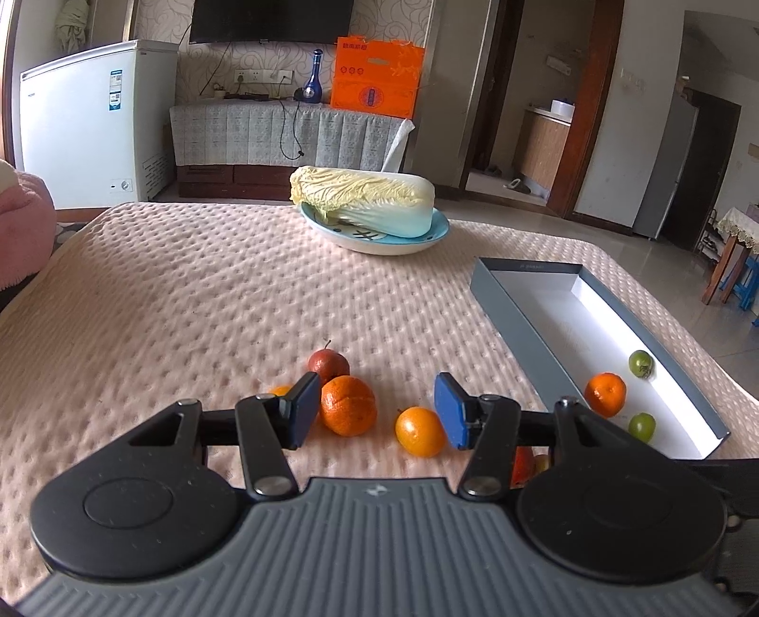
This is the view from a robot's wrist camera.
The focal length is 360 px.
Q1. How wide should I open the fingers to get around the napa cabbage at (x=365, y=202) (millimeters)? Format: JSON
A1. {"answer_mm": 74}

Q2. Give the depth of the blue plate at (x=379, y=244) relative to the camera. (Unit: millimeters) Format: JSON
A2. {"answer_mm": 403}

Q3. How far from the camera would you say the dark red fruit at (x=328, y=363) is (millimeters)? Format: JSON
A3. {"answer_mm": 239}

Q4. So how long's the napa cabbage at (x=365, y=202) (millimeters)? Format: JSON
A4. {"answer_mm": 191}

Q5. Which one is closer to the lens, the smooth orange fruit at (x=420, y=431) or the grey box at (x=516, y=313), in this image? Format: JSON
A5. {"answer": "smooth orange fruit"}

